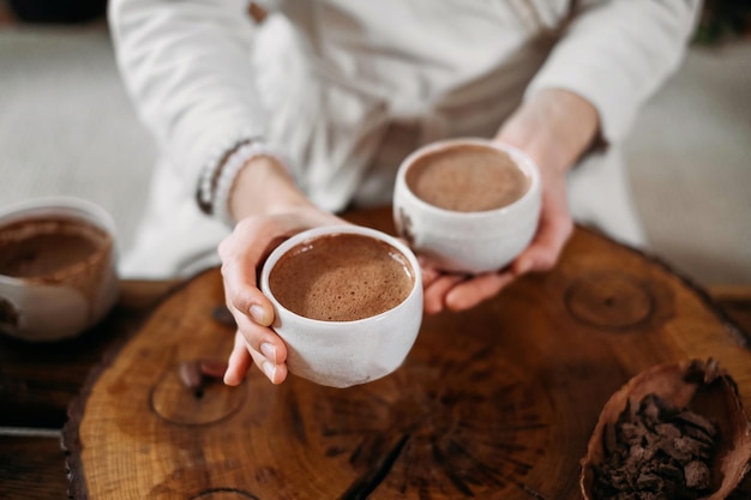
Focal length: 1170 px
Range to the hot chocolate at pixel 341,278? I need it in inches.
That's 26.0 inches.
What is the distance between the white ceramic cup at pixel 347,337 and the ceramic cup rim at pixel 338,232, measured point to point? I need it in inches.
Roughly 3.6 inches in a straight line.
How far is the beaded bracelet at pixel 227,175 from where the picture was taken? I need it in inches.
The camera is 31.4 inches from the beaded bracelet at pixel 227,175.
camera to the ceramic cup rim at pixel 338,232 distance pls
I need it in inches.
The depth is 27.0 inches.
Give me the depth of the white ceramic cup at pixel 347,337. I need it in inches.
About 24.2 inches from the camera.
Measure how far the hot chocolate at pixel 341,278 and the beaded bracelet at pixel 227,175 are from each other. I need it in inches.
Approximately 6.8 inches.
